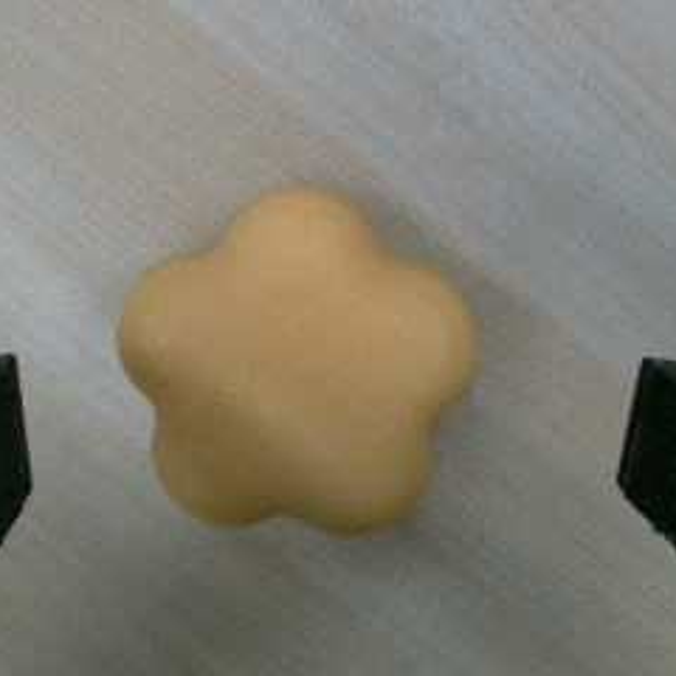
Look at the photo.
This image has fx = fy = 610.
will need to grip the soap, how wide is it
Answer in a sentence. The breadth of the soap is about 2.5 in.
